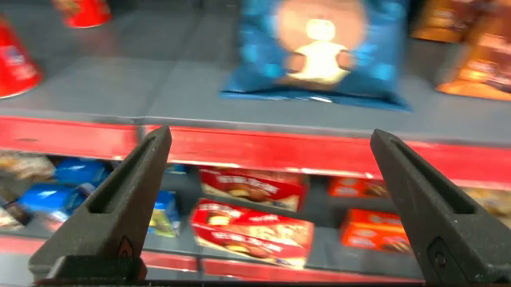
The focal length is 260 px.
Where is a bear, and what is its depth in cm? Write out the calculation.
Location: (322, 25)
Edges: (280, 45), (358, 45)
Apparent size = 358 - 280 = 78 px
Physical size ~ 7.0 cm
Depth = focal length * physical size / apparent size = 260 * 7.0 / 78 = 23.3 cm
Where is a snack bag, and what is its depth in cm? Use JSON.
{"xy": [322, 48], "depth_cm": 23.5}
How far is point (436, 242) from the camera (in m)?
0.080
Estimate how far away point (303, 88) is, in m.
0.270
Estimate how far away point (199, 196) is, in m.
0.634
